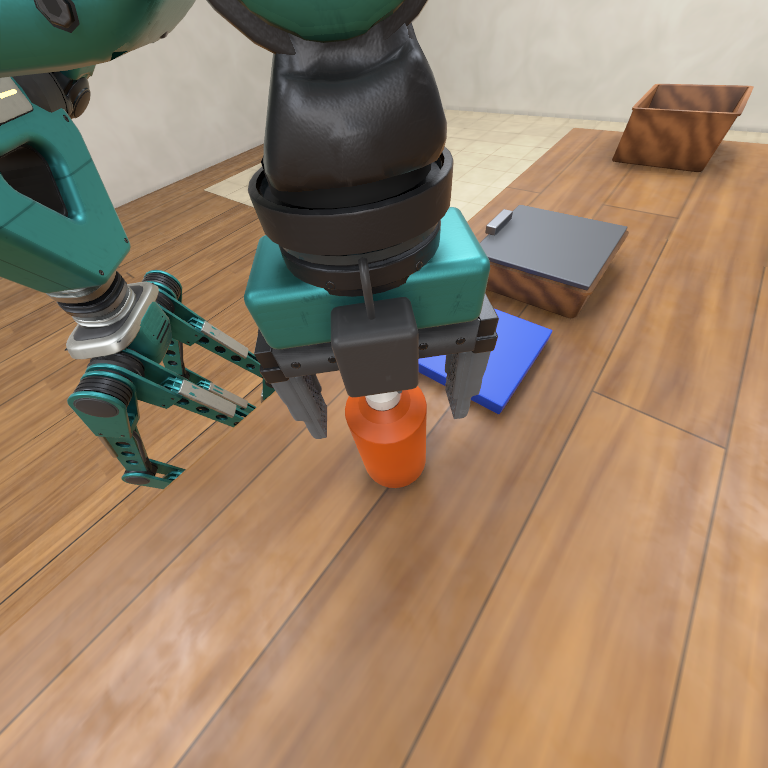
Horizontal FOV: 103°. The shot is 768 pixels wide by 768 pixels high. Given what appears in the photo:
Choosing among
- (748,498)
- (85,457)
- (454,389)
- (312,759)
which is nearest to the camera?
(454,389)

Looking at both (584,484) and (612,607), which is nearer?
(612,607)

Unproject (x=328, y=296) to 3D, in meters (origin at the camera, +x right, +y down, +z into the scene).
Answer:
(-0.021, -0.033, 0.115)

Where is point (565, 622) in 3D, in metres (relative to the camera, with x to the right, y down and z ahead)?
(0.150, 0.197, 0.250)

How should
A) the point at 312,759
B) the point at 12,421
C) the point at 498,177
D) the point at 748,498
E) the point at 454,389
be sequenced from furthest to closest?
the point at 498,177 > the point at 12,421 > the point at 748,498 > the point at 312,759 > the point at 454,389

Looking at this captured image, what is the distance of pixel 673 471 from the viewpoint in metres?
0.310

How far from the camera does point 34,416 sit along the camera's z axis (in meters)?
1.583

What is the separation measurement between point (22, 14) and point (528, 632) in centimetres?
37.8

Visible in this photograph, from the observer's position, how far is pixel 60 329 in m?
2.014

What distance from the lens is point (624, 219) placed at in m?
0.587

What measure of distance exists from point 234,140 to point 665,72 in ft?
14.812

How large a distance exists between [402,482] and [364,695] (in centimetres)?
16.4

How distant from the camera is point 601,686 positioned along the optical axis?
0.744 feet

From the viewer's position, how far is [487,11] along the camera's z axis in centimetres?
319.4

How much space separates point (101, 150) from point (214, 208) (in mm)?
1238

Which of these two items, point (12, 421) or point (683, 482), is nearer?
point (683, 482)

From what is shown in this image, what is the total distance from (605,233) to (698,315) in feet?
0.571

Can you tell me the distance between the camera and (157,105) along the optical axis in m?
3.091

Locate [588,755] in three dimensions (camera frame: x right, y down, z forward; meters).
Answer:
(0.140, 0.255, 0.208)

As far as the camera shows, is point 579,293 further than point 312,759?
Yes

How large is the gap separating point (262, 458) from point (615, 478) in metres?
0.388

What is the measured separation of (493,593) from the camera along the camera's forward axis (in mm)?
266

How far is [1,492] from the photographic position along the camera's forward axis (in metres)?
1.339
